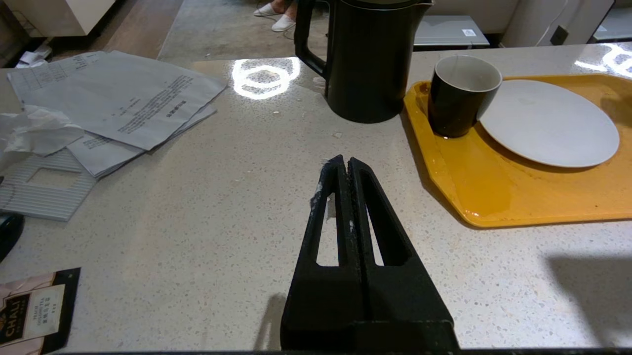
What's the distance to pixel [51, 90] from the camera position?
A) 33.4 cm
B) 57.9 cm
B) 57.9 cm
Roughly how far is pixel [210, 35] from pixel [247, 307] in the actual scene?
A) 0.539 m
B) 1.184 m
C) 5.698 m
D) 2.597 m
D) 2.597 m
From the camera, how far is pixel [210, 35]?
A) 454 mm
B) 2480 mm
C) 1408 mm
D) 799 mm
B) 2480 mm
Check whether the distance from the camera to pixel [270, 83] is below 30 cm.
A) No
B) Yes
A) No
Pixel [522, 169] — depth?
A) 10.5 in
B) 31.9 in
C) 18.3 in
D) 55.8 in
C) 18.3 in
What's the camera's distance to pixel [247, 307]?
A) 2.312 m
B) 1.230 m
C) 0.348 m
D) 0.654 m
C) 0.348 m
